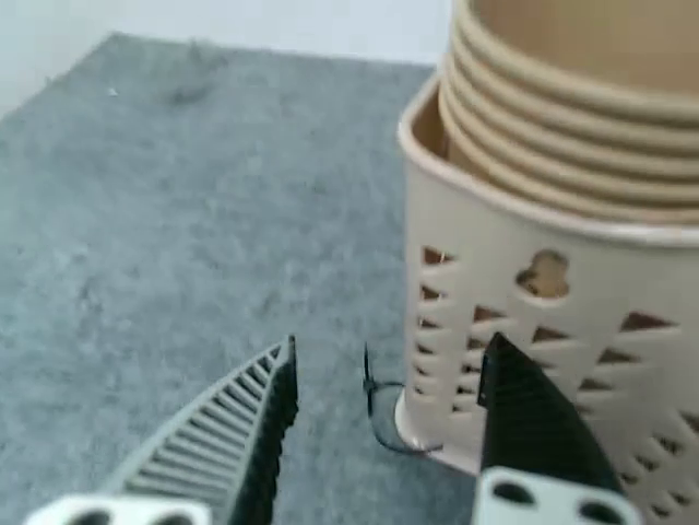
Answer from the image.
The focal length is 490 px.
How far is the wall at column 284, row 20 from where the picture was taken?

48.9 cm.

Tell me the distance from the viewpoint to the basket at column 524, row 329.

13.5 cm.

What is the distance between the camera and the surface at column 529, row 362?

11.3 cm.

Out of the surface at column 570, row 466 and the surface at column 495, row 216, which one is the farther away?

The surface at column 495, row 216.

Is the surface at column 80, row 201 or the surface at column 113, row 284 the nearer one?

The surface at column 113, row 284.

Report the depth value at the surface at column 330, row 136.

37.0 cm.

